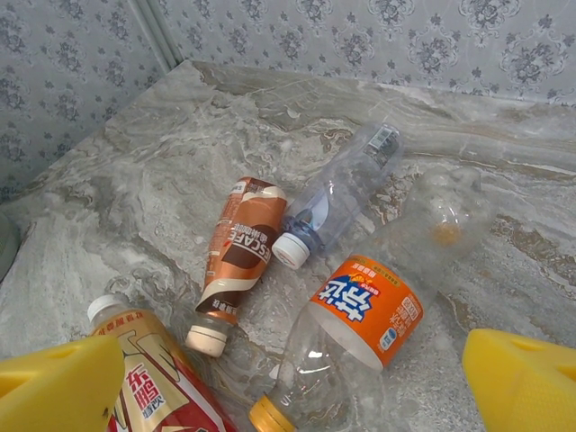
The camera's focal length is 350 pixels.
The range from the camera to the orange-labelled bottle at (364, 315) is 23 cm.
The segment joining the surface at (246, 84) and the orange-labelled bottle at (364, 315) has a length of 49 cm.
The distance separating the surface at (562, 251) and the surface at (240, 314) is roughly 28 cm.
